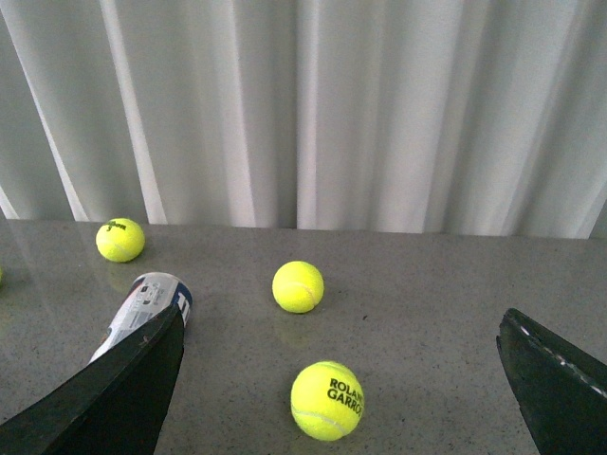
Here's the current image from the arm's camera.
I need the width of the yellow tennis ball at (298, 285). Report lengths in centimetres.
6cm

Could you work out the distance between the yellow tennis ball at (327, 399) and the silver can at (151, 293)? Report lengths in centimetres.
23cm

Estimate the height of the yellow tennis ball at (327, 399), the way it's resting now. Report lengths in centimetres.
7cm

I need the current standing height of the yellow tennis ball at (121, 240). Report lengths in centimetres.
6cm

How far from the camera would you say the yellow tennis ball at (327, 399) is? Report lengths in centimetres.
32cm

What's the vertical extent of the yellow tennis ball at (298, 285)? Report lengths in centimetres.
6cm

